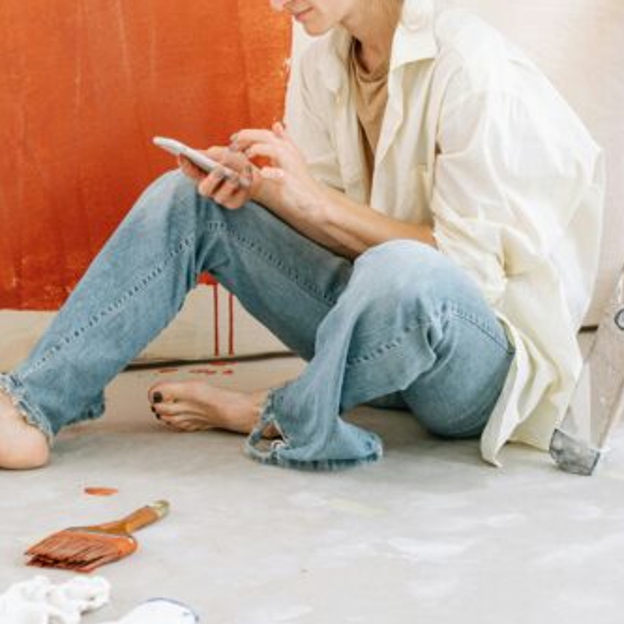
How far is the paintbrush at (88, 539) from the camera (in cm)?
175.8
